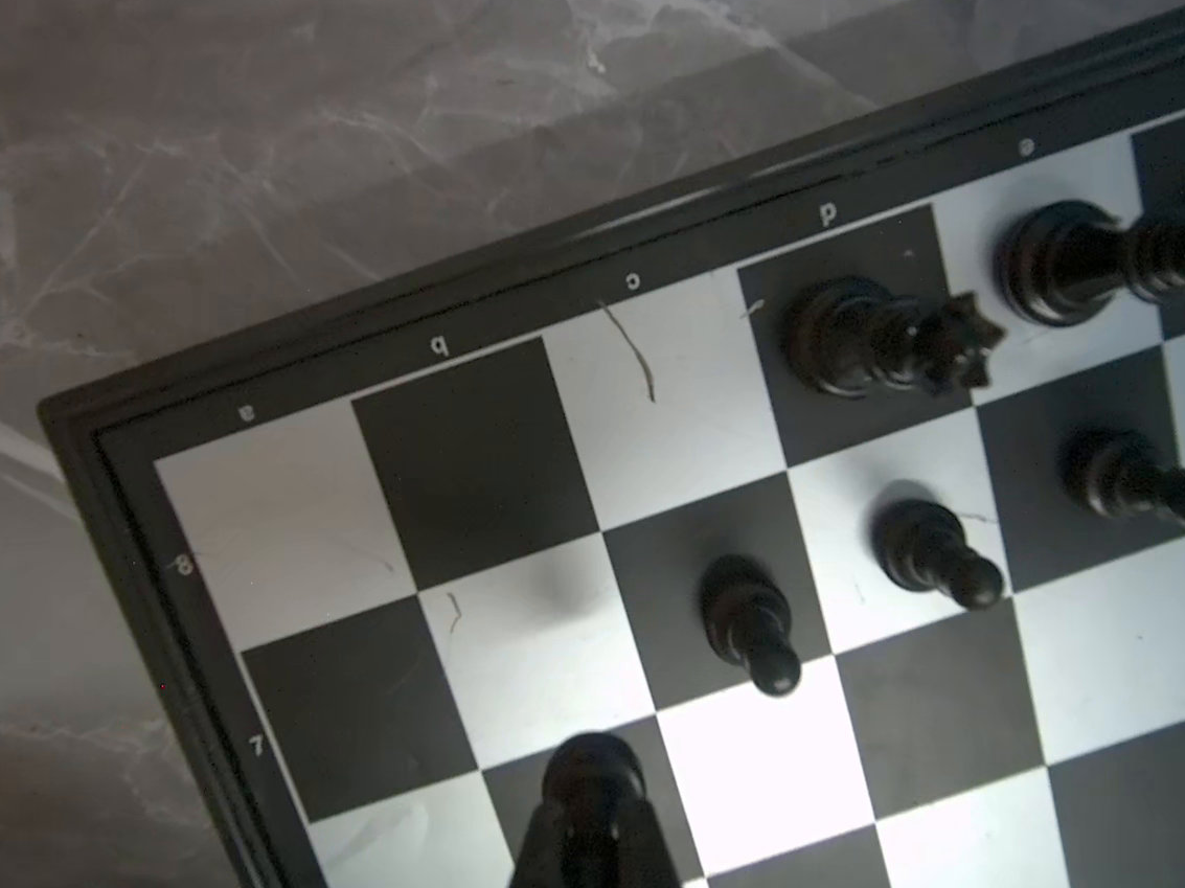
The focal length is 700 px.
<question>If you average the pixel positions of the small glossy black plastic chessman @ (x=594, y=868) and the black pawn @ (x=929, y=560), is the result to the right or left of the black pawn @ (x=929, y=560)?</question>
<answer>left</answer>
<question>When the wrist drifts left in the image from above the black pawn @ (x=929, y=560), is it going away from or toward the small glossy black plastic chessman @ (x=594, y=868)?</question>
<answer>toward</answer>
